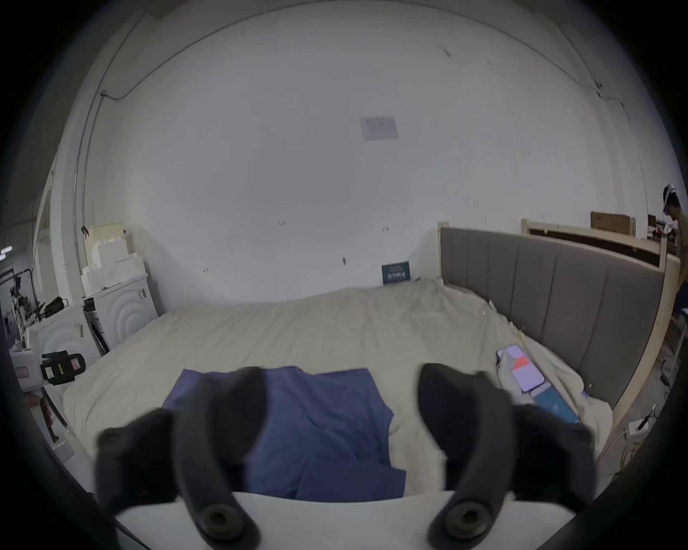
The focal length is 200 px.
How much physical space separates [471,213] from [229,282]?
170.8cm

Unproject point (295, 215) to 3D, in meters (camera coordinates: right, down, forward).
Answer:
(-0.295, -0.362, 1.167)

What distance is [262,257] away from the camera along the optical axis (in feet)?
4.013

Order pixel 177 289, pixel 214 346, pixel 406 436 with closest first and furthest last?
pixel 406 436 → pixel 214 346 → pixel 177 289

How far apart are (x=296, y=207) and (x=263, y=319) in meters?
0.667

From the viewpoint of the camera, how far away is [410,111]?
3.254ft

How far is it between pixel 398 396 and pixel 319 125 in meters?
1.380

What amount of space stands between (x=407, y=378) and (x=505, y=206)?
4.750 ft

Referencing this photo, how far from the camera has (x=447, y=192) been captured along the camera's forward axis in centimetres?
113.1

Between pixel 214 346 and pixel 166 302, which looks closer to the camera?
pixel 214 346

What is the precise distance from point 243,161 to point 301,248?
70.1 centimetres

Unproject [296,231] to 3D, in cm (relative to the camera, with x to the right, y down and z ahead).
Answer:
(-29.3, -26.9, 118.9)

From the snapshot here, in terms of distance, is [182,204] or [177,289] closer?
[182,204]

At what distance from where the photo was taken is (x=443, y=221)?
1178 mm

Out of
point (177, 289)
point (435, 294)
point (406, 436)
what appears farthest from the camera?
point (177, 289)

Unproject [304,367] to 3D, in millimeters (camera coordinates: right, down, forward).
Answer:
(-122, 278, 568)

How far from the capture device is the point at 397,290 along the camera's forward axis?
1.063 meters

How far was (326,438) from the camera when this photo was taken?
1.064 feet

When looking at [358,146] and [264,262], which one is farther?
[264,262]

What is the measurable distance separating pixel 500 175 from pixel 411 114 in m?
0.779

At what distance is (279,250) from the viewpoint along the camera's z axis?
3.989 ft

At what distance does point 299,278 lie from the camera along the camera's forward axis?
1.258 m

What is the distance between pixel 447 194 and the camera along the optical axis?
1.134m
